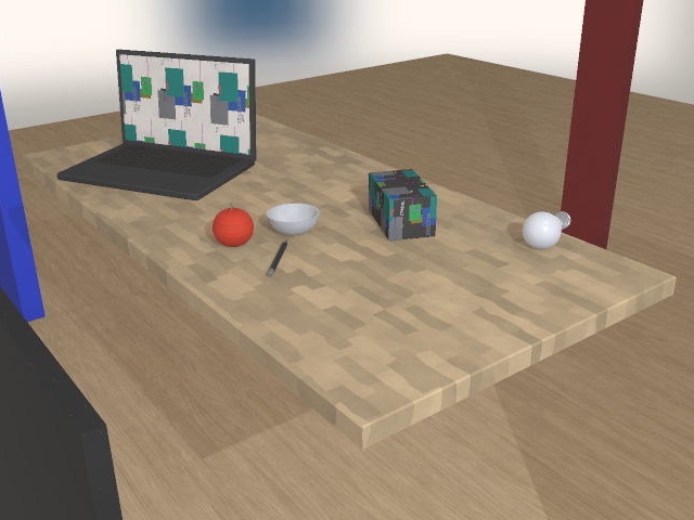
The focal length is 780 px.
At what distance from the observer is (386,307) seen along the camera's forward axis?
3.286ft

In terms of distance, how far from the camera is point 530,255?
113.8cm

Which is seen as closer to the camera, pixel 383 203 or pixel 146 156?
pixel 383 203

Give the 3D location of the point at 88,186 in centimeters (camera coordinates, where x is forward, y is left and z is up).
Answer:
(141.6, 47.1, 13.3)

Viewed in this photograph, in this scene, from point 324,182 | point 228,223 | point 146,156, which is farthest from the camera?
point 146,156

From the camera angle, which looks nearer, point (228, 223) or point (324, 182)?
point (228, 223)

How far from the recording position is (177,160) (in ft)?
4.948

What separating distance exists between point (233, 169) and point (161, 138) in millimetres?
216

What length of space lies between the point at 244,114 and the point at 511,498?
3.878 ft

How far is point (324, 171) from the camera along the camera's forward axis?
4.850 feet

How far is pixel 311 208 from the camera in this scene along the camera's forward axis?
4.049 ft

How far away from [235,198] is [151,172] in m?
0.202

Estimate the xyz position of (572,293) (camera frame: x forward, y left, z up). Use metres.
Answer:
(1.033, -0.294, -0.043)

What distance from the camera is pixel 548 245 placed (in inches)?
44.68

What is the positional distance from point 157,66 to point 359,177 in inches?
18.10

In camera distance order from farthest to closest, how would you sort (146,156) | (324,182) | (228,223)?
(146,156), (324,182), (228,223)

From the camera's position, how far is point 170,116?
61.03 inches

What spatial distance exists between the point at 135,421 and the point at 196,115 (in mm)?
1114

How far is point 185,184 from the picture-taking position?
1386mm

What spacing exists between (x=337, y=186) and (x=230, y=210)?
0.986 ft

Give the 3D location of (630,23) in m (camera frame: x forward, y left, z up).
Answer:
(2.537, -0.908, 0.760)

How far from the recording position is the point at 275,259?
3.646ft
